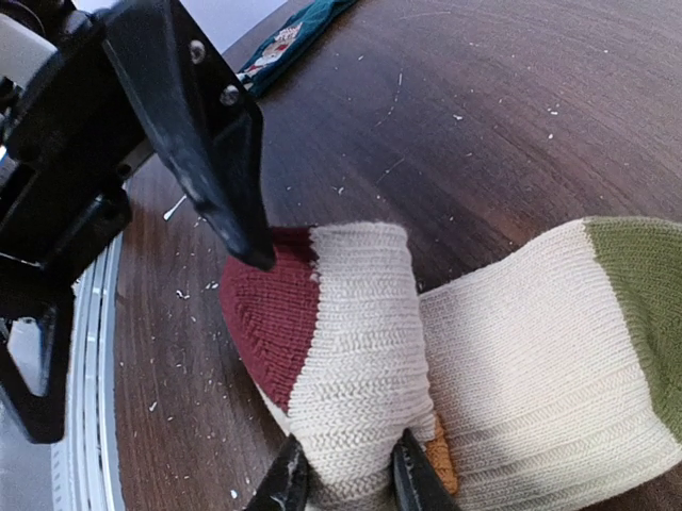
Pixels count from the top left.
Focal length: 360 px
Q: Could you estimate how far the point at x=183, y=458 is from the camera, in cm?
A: Roughly 15.1 cm from the viewpoint.
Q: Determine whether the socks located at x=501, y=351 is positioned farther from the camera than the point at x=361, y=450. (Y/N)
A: Y
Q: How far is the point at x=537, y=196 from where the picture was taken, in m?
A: Approximately 0.124 m.
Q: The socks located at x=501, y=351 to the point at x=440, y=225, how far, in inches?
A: About 2.4 in, straight-line.
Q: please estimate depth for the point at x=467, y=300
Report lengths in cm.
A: It's about 11.5 cm away.
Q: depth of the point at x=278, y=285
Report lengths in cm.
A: About 9.5 cm.
